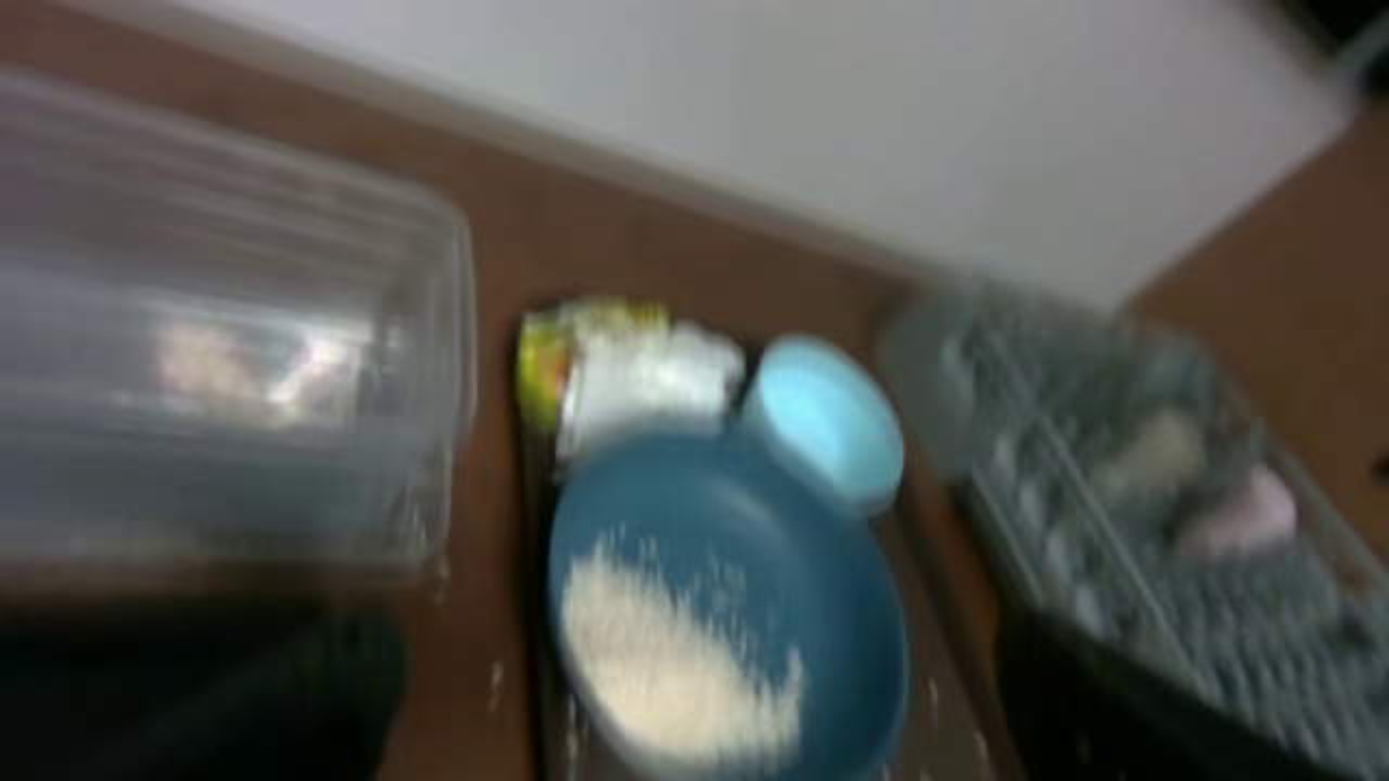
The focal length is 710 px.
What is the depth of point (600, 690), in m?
0.315
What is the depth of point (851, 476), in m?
0.491
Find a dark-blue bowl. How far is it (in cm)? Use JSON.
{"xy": [686, 491], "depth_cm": 41.5}
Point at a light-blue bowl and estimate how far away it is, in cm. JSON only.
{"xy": [817, 411], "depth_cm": 52.1}
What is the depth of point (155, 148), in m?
0.280
